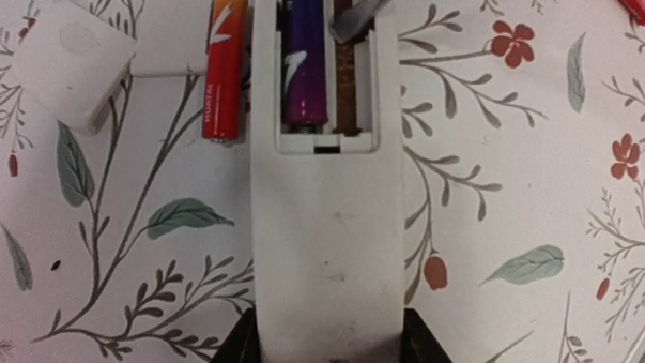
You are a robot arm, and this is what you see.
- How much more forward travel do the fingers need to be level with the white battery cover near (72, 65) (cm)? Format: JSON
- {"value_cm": 3.4}
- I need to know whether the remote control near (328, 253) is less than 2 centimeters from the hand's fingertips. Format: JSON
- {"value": false}
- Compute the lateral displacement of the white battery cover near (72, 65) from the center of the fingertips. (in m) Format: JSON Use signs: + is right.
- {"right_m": -0.084}
